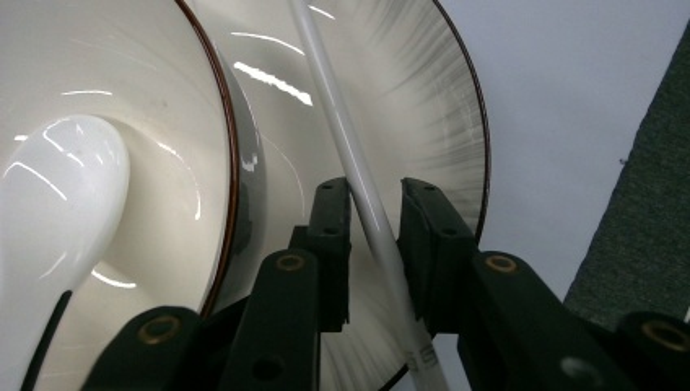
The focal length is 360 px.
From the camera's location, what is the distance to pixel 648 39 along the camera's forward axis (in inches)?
5.64

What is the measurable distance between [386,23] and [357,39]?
0.01 meters

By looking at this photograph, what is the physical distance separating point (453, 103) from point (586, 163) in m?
0.07

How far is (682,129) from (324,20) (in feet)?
3.24

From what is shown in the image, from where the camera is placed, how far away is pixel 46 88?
0.428ft

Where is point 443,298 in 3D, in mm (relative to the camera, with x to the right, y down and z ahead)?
(21, 22, 74)

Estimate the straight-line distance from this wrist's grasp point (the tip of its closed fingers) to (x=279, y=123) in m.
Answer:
0.05

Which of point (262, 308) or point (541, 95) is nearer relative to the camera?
point (262, 308)

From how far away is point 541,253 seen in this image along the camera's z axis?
133 millimetres

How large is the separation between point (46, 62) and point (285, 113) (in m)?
0.09

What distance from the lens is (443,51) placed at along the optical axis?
0.11 meters

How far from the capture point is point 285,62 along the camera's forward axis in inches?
5.41

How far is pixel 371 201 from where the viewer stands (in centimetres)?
9.7

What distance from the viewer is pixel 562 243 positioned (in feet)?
0.44

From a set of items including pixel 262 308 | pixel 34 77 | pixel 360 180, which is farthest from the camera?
pixel 34 77

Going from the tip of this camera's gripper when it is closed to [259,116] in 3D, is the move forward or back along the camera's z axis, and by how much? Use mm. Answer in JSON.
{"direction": "forward", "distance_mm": 24}

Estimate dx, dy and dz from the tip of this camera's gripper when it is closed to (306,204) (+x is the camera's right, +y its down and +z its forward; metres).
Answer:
(-0.023, -0.003, 0.019)

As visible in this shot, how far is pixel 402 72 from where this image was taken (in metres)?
0.12

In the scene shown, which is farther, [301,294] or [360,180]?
[360,180]

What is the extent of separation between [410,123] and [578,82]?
0.248 feet

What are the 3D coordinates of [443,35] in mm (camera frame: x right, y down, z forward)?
(32, -51, 112)

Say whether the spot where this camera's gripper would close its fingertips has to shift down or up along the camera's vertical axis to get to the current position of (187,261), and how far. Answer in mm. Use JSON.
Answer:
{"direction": "down", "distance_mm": 18}

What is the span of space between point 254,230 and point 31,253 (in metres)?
0.08

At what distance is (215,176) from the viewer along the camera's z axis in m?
0.14

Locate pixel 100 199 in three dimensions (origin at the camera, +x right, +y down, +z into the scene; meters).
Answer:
(-0.091, 0.002, 0.131)

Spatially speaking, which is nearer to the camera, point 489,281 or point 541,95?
point 489,281

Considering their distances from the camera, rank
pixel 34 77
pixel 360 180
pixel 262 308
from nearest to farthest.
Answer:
pixel 262 308
pixel 360 180
pixel 34 77
